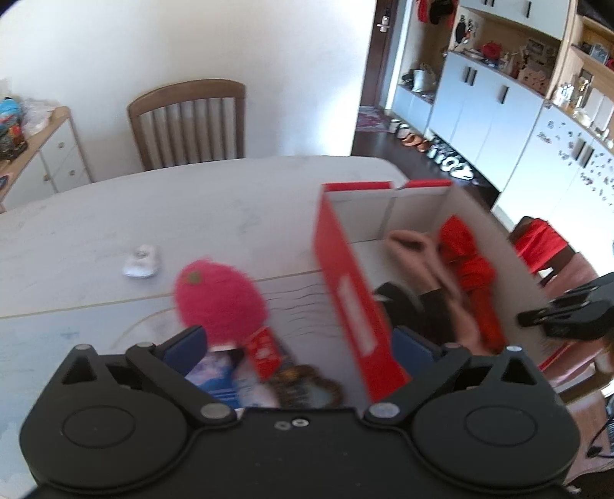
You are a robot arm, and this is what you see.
**Question:** Depth reading at the point at (472, 151) (metres)?
**Answer:** 1.807 meters

**Question:** Please compare the point at (200, 182) and the point at (261, 380) and say which is nearer to the camera.
**Answer:** the point at (261, 380)

**Question:** How much distance lies between the point at (472, 151) and the point at (82, 287), point to point (metres)?
**Answer:** 2.384 meters

**Question:** Between the point at (222, 375) and the point at (463, 147), which is at greater depth?
**Answer:** the point at (463, 147)

**Question:** Check whether the distance from the camera to the point at (82, 287) is below 0.15 meters. Reply YES or NO.
**Answer:** NO

**Question:** the depth at the point at (159, 274) (metres)?
**Answer:** 0.348 meters

